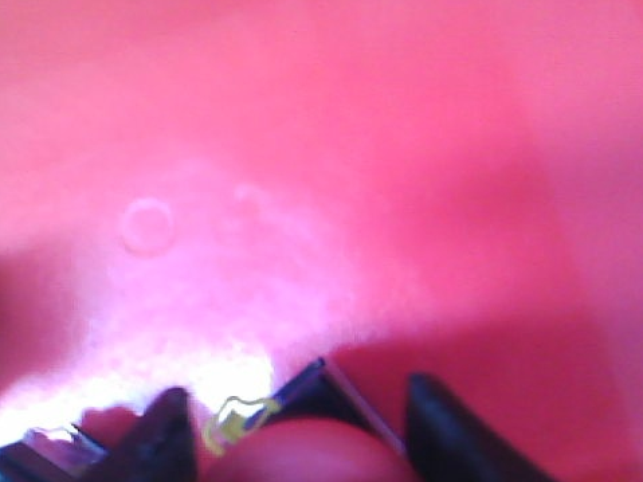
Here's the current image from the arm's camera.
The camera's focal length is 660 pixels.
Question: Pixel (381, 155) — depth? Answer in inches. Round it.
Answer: Depth: 7 in.

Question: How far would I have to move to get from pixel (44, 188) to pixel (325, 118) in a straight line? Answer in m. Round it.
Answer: Somewhere around 0.08 m.

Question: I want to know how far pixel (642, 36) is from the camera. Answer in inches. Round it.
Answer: Estimated at 7 in.

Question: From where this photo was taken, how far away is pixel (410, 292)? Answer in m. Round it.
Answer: Roughly 0.17 m.

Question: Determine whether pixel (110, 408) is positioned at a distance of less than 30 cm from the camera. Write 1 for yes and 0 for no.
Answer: 1

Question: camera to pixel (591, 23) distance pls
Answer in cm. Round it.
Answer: 17 cm.

